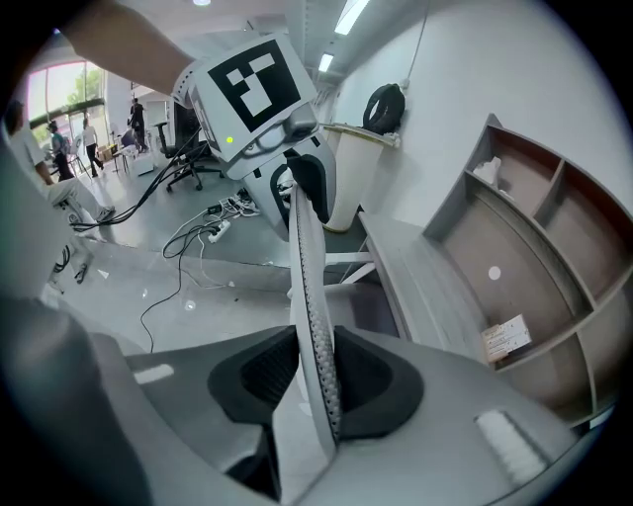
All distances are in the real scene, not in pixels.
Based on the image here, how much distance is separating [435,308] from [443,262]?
0.935ft

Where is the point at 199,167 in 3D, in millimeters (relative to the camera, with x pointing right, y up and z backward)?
(-1410, 1033, -1380)

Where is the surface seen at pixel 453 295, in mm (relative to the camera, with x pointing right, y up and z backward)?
(464, -142, -390)

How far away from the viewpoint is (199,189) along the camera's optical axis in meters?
1.28

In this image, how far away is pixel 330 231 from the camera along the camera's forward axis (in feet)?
3.99

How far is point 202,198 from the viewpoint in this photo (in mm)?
1183

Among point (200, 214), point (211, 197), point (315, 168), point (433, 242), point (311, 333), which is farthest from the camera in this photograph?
point (211, 197)

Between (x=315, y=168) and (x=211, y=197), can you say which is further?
(x=211, y=197)

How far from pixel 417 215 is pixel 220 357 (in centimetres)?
104.4

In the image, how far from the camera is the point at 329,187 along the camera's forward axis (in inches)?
6.85

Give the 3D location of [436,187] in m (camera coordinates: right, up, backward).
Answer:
(0.671, 0.368, -0.660)

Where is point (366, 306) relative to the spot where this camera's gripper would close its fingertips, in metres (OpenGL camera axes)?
(0.232, -0.189, -0.523)

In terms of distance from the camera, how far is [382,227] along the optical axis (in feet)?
1.85

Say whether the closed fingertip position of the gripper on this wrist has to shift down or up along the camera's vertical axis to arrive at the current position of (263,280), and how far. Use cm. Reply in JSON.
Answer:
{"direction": "down", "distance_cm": 12.7}

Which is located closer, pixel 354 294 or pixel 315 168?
pixel 315 168

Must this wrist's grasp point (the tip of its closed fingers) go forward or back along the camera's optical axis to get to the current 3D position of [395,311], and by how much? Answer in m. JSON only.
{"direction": "forward", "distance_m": 0.268}

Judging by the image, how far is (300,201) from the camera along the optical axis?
180 millimetres

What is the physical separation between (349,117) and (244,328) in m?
3.18

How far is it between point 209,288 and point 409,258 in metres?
1.21

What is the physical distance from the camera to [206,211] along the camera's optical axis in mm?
1054

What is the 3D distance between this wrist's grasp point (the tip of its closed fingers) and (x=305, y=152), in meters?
0.16

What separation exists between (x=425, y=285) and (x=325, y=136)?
5.106 ft

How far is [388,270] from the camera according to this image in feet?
1.33

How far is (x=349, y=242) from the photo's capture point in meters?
1.18

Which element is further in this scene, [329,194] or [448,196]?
[448,196]

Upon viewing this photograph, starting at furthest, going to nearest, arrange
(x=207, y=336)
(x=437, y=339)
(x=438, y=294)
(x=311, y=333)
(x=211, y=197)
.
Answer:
(x=211, y=197), (x=207, y=336), (x=438, y=294), (x=437, y=339), (x=311, y=333)

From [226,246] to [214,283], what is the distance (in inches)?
11.76
